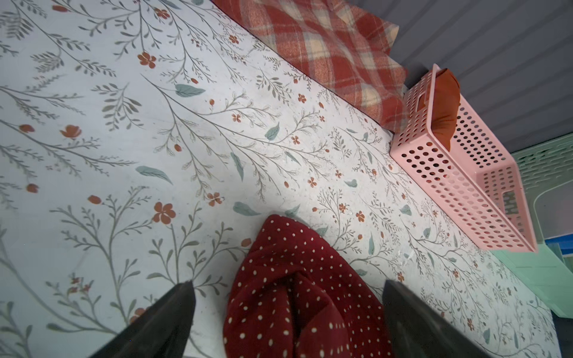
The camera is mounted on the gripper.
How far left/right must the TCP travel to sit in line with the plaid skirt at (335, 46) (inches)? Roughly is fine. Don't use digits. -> Right four inches.
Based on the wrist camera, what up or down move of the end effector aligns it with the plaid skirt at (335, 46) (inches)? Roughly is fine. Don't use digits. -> Up five inches.
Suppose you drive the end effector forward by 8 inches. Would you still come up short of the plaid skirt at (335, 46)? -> Yes.
